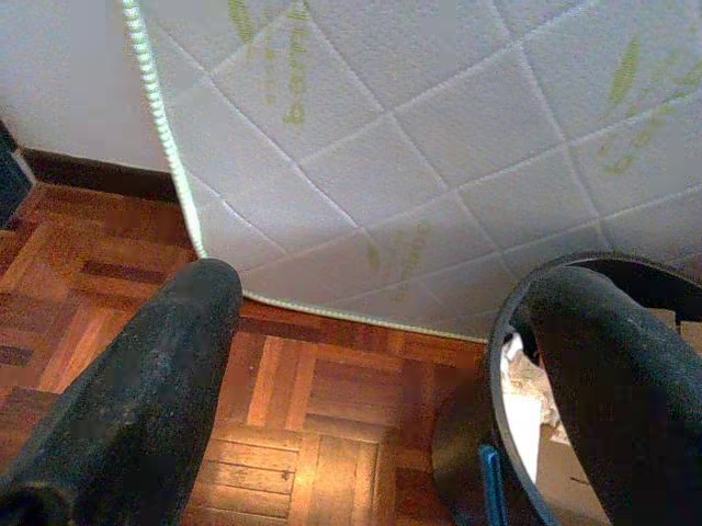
### What distance is the surface at <618, 319> from the camera at in cm? A rough figure will do.
7

### Distance of the surface at <417, 218> relative to the surface at <37, 281> in cm? A rough figure will do.
54

### Determine the distance from the surface at <310, 197> to the surface at <302, 454>. I need it in cm. A rough figure will do.
33

